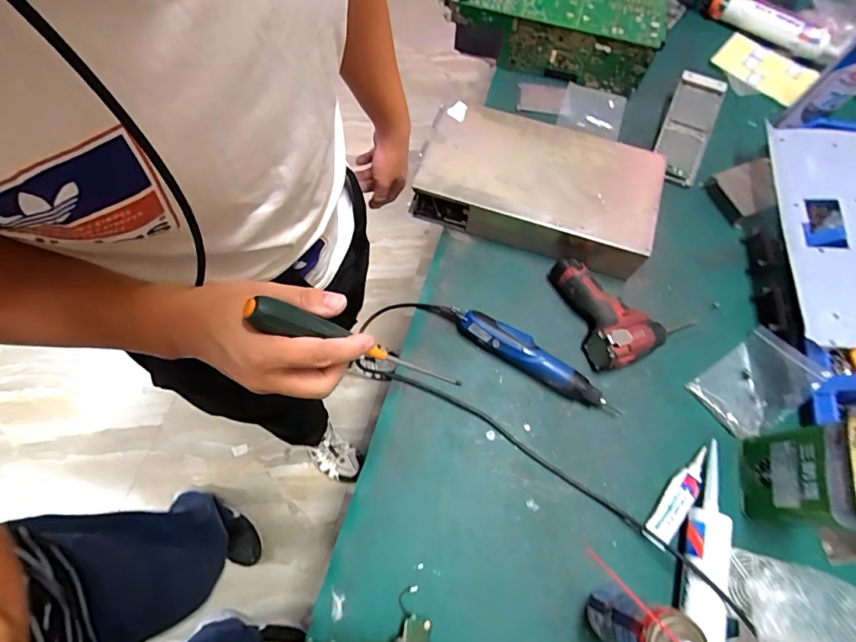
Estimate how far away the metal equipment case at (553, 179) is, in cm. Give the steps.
Opposite edges: (422, 157), (657, 224)
Actual size parallel to the image plane ~ 41.9 cm
Size in the image = sqrt((657 - 422)**2 + (224 - 157)**2) = 244 px
Focal length ~ 440 px
Depth = focal length * actual size / size in the image = 440 * 41.9 / 244 = 75.6 cm
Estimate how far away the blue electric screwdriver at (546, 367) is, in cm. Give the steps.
Opposite edges: (458, 316), (615, 412)
Actual size parallel to the image plane ~ 28.1 cm
Size in the image = sqrt((615 - 458)**2 + (412 - 316)**2) = 184 px
Depth = focal length * actual size / size in the image = 440 * 28.1 / 184 = 67.2 cm
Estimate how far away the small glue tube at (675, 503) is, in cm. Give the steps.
Opposite edges: (707, 448), (651, 540)
Actual size parallel to the image plane ~ 15.0 cm
Size in the image = sqrt((707 - 651)**2 + (540 - 448)**2) = 108 px
Depth = focal length * actual size / size in the image = 440 * 15.0 / 108 = 61.1 cm
